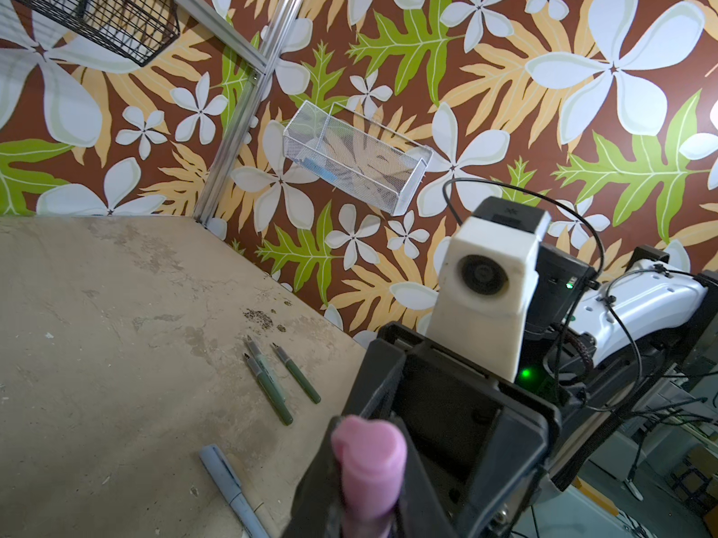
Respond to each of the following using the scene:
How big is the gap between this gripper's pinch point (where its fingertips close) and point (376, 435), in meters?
0.03

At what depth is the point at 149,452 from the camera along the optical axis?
0.29 metres

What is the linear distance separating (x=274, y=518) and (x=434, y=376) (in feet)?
0.86

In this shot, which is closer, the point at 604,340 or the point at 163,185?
the point at 604,340

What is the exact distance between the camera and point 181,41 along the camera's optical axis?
0.55m

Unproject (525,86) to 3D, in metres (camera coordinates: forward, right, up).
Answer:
(0.584, 0.328, 0.337)

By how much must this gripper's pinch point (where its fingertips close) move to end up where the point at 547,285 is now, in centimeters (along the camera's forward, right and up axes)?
(10.4, 12.5, 3.9)

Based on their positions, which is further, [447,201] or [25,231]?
[447,201]

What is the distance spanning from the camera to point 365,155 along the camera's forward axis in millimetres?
692

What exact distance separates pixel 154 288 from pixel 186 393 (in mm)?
197

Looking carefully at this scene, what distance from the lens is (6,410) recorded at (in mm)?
263

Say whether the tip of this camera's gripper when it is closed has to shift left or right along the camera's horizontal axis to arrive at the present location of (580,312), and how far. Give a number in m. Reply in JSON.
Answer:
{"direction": "right", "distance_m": 0.228}

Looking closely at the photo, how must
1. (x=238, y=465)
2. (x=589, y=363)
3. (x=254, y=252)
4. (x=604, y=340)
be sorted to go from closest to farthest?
(x=589, y=363) < (x=604, y=340) < (x=238, y=465) < (x=254, y=252)

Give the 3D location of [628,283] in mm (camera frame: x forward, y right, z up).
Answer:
(337, 309, -15)

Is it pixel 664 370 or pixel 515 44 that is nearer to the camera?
pixel 664 370

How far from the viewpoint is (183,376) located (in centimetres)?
37.9

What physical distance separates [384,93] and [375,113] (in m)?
0.04

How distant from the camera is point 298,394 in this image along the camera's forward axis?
458 mm

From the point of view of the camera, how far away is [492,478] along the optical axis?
11.5cm

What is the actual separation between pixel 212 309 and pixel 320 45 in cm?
59.1

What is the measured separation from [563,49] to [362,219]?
0.50 m

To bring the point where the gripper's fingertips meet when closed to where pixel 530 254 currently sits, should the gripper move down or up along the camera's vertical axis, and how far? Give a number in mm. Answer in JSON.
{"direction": "up", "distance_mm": 55}

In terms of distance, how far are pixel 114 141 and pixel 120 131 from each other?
0.02 meters

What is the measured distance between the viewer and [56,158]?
485 mm

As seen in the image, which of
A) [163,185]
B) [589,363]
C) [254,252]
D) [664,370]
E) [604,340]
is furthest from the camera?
[254,252]

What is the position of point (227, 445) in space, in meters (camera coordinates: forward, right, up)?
(0.338, -0.144, -0.182)

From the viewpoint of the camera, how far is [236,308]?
0.55m
